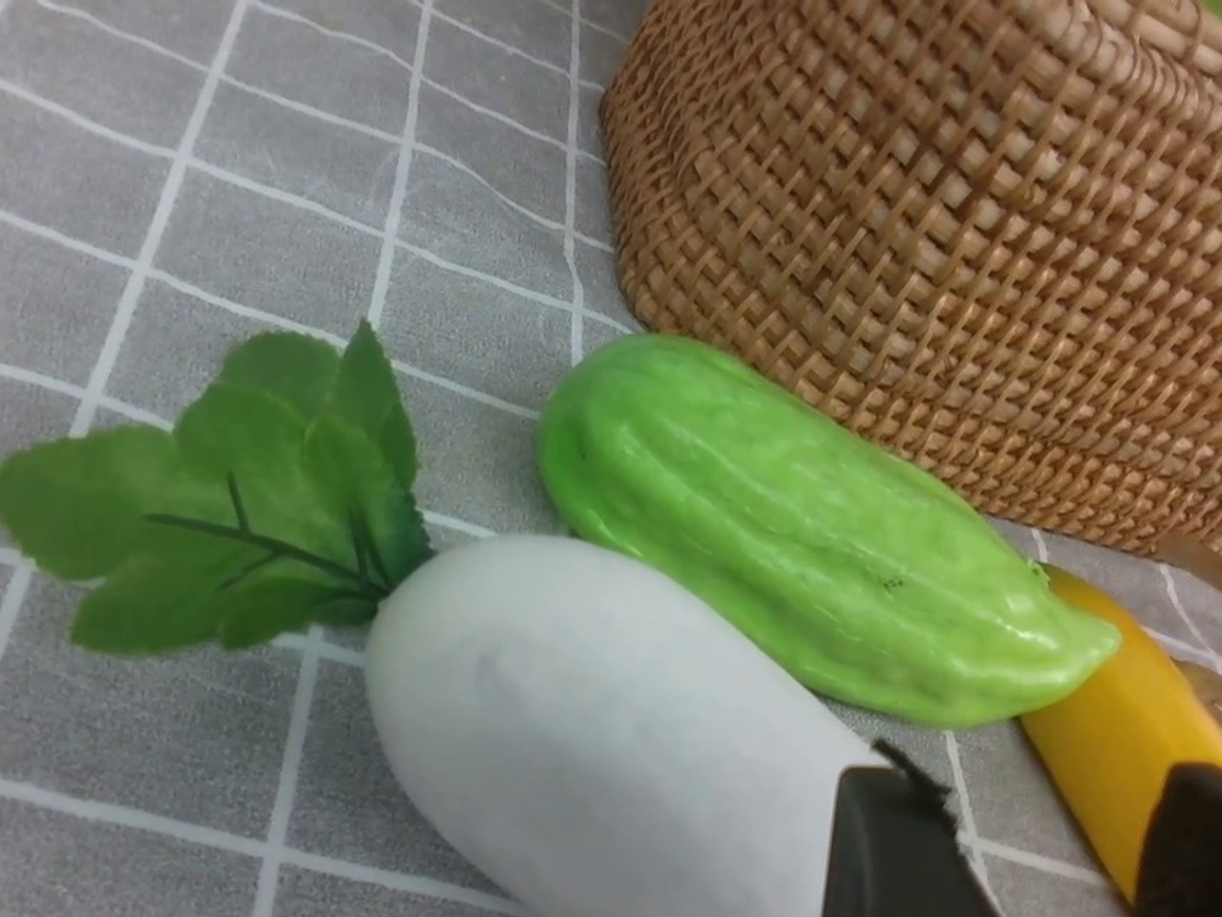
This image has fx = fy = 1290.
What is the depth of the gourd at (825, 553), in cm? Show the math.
Actual size: about 13.1 cm
Opposite edges: (562, 380), (1052, 702)
Size in pixels = sqrt((1052 - 562)^2 + (702 - 380)^2) = 586 px
Depth = focal length * actual size / size in pixels = 1290 * 13.1 / 586 = 28.8 cm
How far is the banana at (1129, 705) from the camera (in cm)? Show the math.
Actual size: about 4.1 cm
Opposite edges: (1044, 769), (1179, 669)
Size in pixels = sqrt((1179 - 1044)^2 + (769 - 669)^2) = 168 px
Depth = focal length * actual size / size in pixels = 1290 * 4.1 / 168 = 31.5 cm
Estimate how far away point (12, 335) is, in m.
0.25
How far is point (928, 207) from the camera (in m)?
0.29
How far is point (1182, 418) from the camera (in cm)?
34.7
